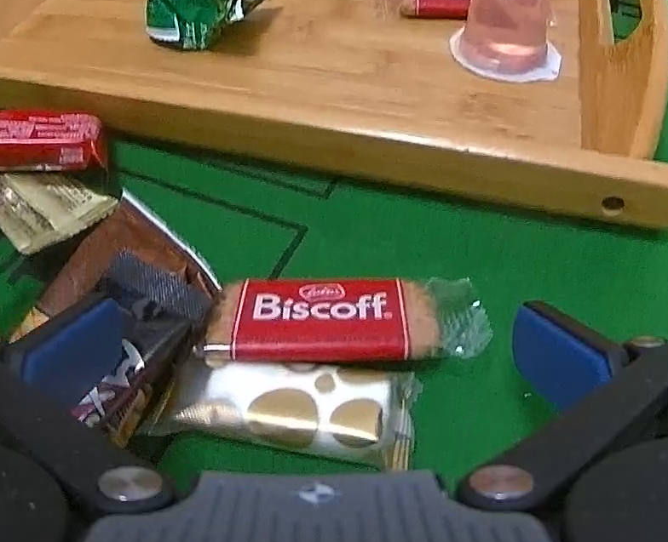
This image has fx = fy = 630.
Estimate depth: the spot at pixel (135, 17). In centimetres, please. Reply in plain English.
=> Looks like 29.4 cm.
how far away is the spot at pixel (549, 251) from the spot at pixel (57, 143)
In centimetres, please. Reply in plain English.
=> Roughly 17.7 cm.
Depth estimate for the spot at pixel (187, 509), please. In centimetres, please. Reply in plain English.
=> It's about 5.8 cm away.
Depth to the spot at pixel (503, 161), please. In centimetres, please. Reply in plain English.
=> Depth: 19.4 cm.
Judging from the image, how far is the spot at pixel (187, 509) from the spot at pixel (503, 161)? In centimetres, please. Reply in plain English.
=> That's roughly 16.2 cm.
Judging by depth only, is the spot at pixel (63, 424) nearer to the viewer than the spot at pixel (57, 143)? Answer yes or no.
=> yes
